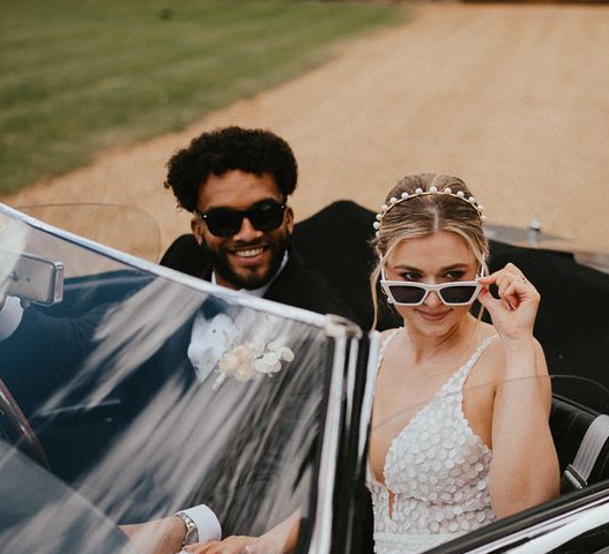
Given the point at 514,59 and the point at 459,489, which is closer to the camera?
the point at 459,489

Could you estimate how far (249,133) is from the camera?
2.77 metres

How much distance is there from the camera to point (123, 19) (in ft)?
60.0

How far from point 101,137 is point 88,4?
12884 mm

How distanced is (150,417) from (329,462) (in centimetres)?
32

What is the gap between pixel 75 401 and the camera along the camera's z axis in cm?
169

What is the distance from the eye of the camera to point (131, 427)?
156cm

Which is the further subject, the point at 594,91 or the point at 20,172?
the point at 594,91

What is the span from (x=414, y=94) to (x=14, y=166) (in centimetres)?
542

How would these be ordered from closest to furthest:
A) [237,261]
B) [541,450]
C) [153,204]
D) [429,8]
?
1. [541,450]
2. [237,261]
3. [153,204]
4. [429,8]

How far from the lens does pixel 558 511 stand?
5.37 feet

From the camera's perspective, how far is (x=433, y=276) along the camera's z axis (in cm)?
200

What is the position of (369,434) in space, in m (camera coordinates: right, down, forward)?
(0.10, 0.23, 1.43)

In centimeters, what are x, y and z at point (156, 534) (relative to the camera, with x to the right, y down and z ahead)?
(-23, 41, 154)

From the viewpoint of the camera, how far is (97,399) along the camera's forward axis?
1649 mm

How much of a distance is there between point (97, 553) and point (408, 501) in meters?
0.70

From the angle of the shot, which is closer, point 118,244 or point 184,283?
point 184,283

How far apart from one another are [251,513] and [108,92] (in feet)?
34.5

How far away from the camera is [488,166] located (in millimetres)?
8469

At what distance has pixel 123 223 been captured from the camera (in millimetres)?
2813

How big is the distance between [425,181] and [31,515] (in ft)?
3.64

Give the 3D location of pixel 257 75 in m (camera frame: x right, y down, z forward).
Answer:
(-0.62, -2.65, 12.61)

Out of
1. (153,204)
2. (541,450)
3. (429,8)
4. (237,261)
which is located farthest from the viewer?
(429,8)
